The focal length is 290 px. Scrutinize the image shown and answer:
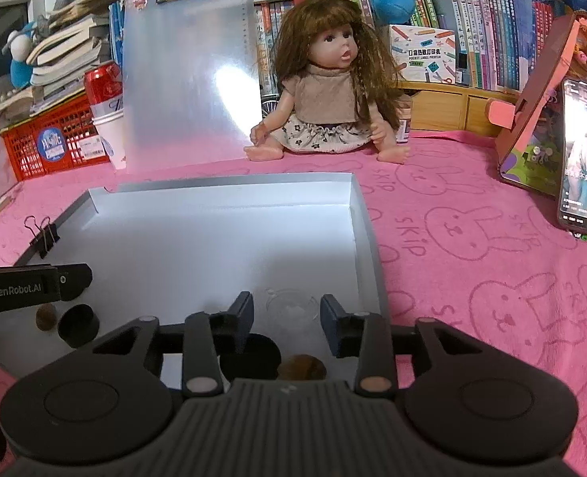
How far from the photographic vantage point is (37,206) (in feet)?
1.161

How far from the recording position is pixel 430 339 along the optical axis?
0.243ft

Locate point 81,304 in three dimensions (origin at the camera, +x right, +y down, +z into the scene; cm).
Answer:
(-15.6, 5.0, 17.6)

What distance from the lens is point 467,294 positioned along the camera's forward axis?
0.601 ft

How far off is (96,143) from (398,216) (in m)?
0.537

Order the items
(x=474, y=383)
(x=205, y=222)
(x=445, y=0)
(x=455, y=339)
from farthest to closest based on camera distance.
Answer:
(x=445, y=0), (x=205, y=222), (x=455, y=339), (x=474, y=383)

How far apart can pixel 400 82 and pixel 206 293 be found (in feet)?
1.373

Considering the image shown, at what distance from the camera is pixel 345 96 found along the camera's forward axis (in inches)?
14.15

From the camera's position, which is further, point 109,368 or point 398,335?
point 398,335

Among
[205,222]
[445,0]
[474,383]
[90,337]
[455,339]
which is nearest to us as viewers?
[474,383]

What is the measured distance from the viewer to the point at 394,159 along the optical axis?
1.158 ft

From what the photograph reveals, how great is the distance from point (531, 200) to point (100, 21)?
0.709 m

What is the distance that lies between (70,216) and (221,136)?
9.57 inches

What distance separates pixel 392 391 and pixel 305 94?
0.392 metres

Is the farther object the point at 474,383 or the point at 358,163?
the point at 358,163

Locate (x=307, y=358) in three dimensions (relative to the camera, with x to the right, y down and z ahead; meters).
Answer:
(0.007, 0.060, 0.140)

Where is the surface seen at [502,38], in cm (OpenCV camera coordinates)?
(38.9, -36.3, 35.3)

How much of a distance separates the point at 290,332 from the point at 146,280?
121 mm

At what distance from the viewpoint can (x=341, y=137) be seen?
39.0 centimetres

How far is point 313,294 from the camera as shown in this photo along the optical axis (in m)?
0.193

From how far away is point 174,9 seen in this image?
1.135ft

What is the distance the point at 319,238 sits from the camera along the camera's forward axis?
238 mm

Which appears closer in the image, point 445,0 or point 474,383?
point 474,383
